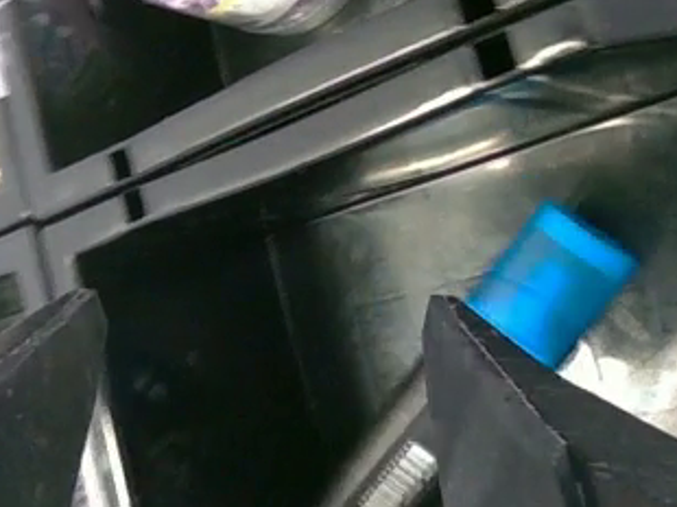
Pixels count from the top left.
Which one's nearer, pixel (158,226) or pixel (184,324)?

pixel (158,226)

Less than 50 cm from the camera: is that where the blue-capped highlighter at (547,291) is? (Y/N)

Y

Could you tell me how far apart the blue-capped highlighter at (547,291) and pixel (359,127) really are? Use cm. Just the number.

6.6

